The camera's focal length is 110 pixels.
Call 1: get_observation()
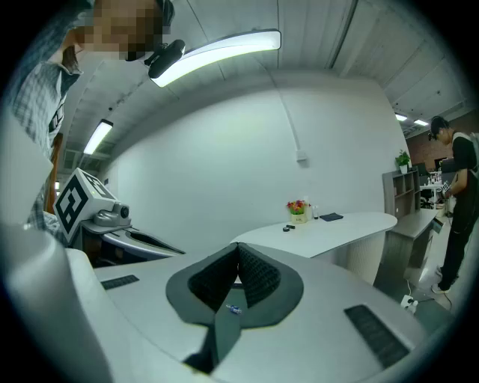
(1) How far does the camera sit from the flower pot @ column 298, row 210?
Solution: 84.9 cm.
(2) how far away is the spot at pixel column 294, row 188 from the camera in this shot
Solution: 95.2 cm.
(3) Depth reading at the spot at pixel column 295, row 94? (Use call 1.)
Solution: 92.9 cm.
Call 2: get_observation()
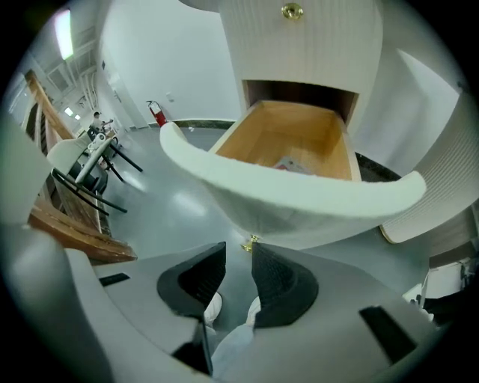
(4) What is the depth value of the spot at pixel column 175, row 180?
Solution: 77.5 cm.
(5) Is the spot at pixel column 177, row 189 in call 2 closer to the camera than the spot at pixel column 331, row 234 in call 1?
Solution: No.
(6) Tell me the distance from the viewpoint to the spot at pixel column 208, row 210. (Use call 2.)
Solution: 59.8 cm.
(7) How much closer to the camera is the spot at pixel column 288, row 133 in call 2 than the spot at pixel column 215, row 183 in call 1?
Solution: 79.1 cm.
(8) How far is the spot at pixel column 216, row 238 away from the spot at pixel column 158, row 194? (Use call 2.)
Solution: 57.0 cm.
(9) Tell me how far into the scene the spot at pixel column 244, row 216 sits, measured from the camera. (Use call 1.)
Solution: 105.2 cm.
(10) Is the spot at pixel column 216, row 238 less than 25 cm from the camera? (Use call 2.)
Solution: No.
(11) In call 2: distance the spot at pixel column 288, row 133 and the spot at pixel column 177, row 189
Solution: 72.5 cm.
